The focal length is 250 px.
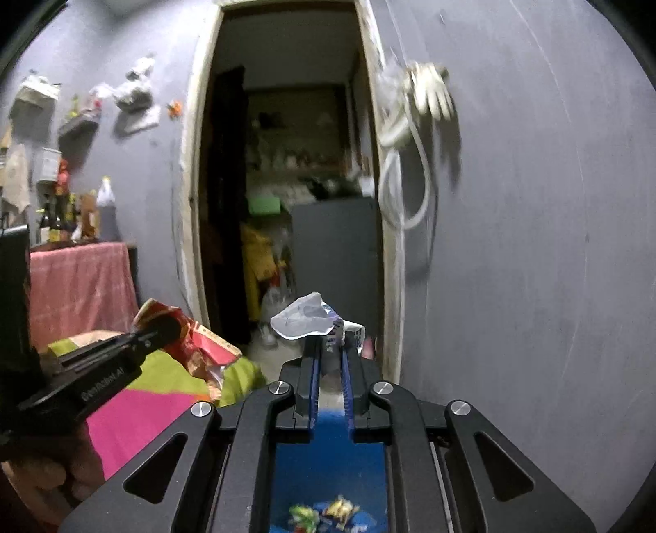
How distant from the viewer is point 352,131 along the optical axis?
1845 mm

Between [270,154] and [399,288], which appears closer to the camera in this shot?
[399,288]

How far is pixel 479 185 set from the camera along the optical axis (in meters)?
0.501

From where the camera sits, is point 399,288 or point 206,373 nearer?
point 206,373

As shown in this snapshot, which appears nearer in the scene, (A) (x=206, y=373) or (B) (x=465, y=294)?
(A) (x=206, y=373)

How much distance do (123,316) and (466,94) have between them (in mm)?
1202

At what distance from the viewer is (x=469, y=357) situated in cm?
58.3

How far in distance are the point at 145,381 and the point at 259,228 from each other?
1723mm

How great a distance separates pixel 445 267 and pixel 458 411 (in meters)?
0.733

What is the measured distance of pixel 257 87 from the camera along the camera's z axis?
1.762 meters

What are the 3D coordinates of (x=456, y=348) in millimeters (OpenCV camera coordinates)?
(387, 221, 649)

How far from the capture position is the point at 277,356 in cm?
142.4

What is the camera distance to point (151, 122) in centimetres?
66.9

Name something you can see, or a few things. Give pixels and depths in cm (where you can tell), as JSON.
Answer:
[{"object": "pink-draped table", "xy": [82, 279]}, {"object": "blue bin", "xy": [328, 459], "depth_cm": 38.7}]

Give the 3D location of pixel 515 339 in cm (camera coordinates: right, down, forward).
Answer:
(39.8, 13.8, 40.6)

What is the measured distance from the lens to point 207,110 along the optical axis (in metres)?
0.797

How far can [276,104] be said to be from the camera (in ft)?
6.140

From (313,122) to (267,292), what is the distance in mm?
1490
